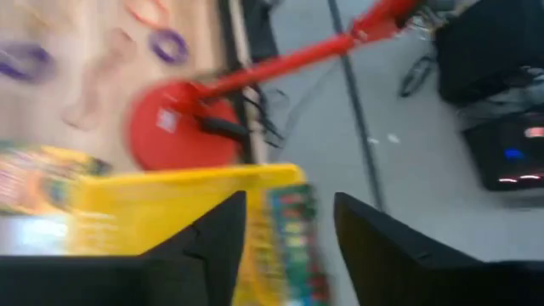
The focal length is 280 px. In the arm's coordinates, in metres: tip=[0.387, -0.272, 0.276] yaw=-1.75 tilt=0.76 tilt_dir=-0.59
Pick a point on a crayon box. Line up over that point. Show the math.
Crayon box: pixel (293, 236)
Spot straight below the gripper: (201, 231)
Gap right in the image ≈ 0.021 m
Gap up in the image ≈ -0.011 m
Image right, in the arm's axes = (cos(yaw), sin(yaw)) = (cos(-1.75), sin(-1.75)) = (-0.178, -0.984)
Image up, in the arm's axes = (-sin(yaw), cos(yaw)) = (0.984, -0.178)
Move = gap right * image right + gap up * image up = 0.021 * (-0.178, -0.984) + (-0.011) * (0.984, -0.178) = (-0.015, -0.019) m
Goal = tip + move = (0.387, -0.272) + (-0.015, -0.019) = (0.372, -0.291) m
Distance to move = sqrt((-0.015)^2 + (-0.019)^2) = 0.024 m
Lined up already (within 0.02 m)? 0.024 >= 0.02, so no
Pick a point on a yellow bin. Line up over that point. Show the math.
Yellow bin: pixel (154, 213)
Spot straight below the gripper: (201, 231)
Gap right in the image ≈ -0.056 m
Gap up in the image ≈ 0.007 m
Image right, in the arm's axes = (cos(yaw), sin(yaw)) = (cos(-1.75), sin(-1.75)) = (-0.178, -0.984)
Image up, in the arm's axes = (-sin(yaw), cos(yaw)) = (0.984, -0.178)
Move = gap right * image right + gap up * image up = -0.056 * (-0.178, -0.984) + 0.007 * (0.984, -0.178) = (0.017, 0.054) m
Goal = tip + move = (0.387, -0.272) + (0.017, 0.054) = (0.404, -0.218) m
Distance to move = sqrt(0.017^2 + 0.054^2) = 0.057 m
Lined up already (within 0.02 m)? 0.057 >= 0.02, so no
